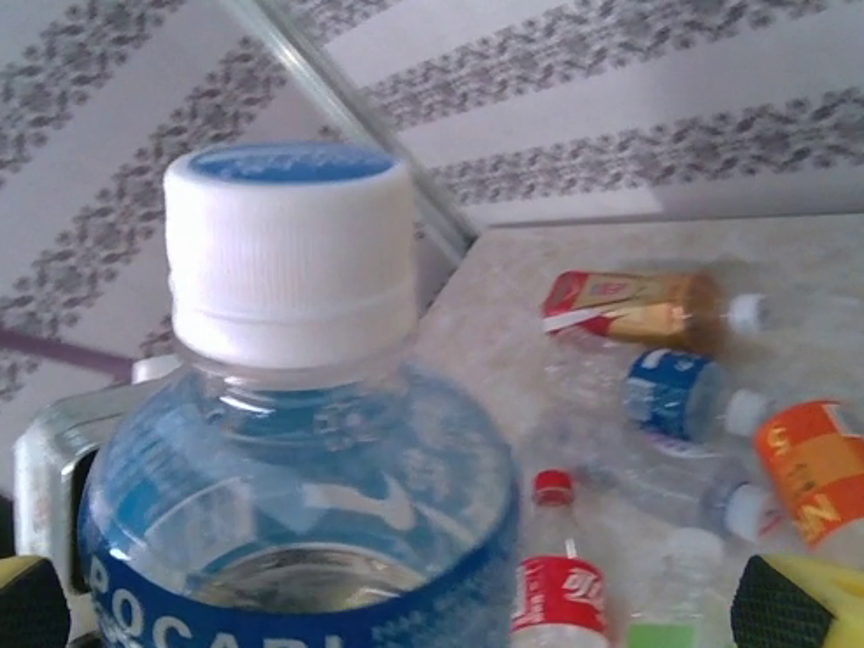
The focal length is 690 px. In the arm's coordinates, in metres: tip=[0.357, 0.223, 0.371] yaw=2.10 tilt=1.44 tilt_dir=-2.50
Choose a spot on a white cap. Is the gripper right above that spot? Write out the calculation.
White cap: at (750, 408)
Going straight down, the gripper lands at: (402, 589)
Error right in the image ≈ 0.044 m
Error up in the image ≈ 0.283 m
Image right, in the arm's axes = (cos(yaw), sin(yaw)) = (cos(2.10), sin(2.10)) = (-0.505, 0.863)
Image up, in the arm's axes = (-sin(yaw), cos(yaw)) = (-0.863, -0.505)
Move = error right × image right + error up × image up = 0.044 × (-0.505, 0.863) + 0.283 × (-0.863, -0.505) = (-0.266, -0.105) m
Target = tip + move = (0.357, 0.223) + (-0.266, -0.105) = (0.091, 0.118) m
Distance to move = √((-0.266)² + (-0.105)²) = 0.286 m
Lined up (within 0.02 m)? 0.286 ≥ 0.02, so no
